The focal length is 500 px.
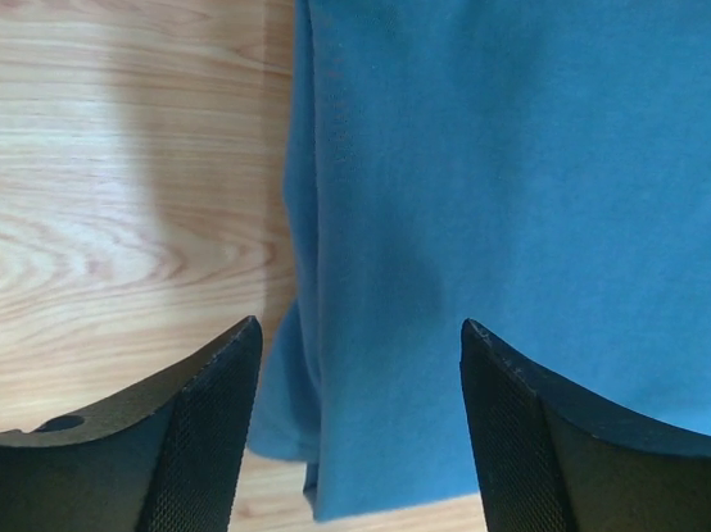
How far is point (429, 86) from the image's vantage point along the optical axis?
0.136 m

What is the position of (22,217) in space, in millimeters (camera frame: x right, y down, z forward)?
(-97, -14, 146)

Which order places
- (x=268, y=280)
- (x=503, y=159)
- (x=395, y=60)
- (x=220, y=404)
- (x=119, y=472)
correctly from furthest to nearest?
(x=268, y=280)
(x=503, y=159)
(x=395, y=60)
(x=220, y=404)
(x=119, y=472)

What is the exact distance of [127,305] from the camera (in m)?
0.166

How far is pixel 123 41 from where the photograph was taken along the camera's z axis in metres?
0.134

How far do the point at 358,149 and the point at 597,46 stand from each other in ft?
0.261

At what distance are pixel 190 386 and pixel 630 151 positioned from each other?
6.10 inches

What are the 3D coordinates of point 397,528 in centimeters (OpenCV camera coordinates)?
(2.1, 13.5, 25.4)

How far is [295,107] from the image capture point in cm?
13.8

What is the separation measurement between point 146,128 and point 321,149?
0.175ft

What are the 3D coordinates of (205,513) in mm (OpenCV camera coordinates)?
(-30, 50, 100)

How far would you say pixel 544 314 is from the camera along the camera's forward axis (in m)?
0.178

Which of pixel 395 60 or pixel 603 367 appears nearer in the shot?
pixel 395 60

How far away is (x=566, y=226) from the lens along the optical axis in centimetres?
16.9

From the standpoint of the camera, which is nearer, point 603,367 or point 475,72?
point 475,72

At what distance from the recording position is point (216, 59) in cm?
14.1

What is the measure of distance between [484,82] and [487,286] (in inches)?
2.51

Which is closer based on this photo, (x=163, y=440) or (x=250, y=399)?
(x=163, y=440)

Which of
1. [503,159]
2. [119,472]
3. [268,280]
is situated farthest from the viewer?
[268,280]

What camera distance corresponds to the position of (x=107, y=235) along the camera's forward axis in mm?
154

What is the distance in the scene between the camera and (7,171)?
0.140m

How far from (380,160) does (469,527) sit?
0.225 metres

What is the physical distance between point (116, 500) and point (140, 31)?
0.391 feet
